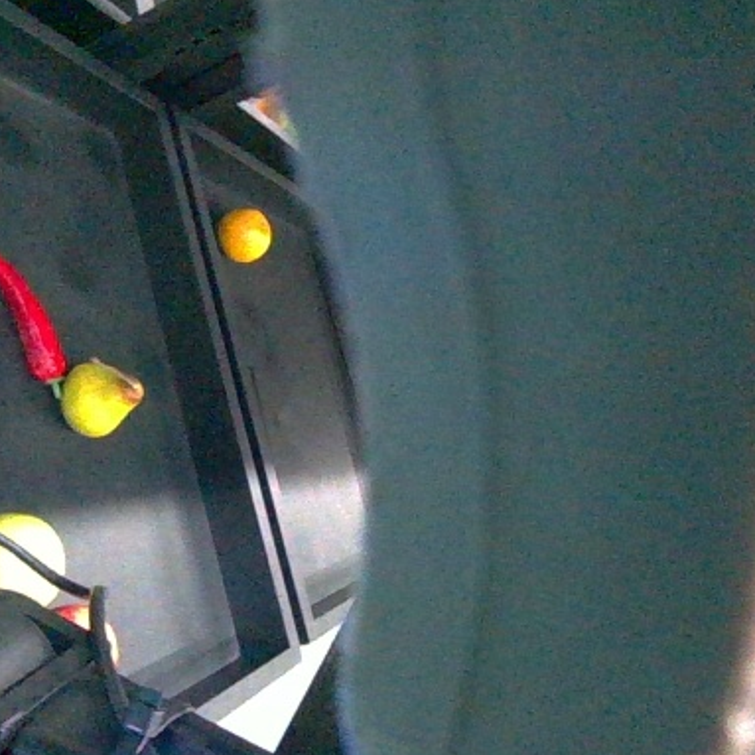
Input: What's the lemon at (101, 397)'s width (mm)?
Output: That'd be about 65 millimeters.
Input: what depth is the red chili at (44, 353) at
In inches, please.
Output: About 28.3 inches from the camera.
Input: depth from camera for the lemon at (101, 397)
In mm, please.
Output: About 731 millimeters from the camera.
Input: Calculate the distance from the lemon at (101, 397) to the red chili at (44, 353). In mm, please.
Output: Around 64 millimeters, point to point.
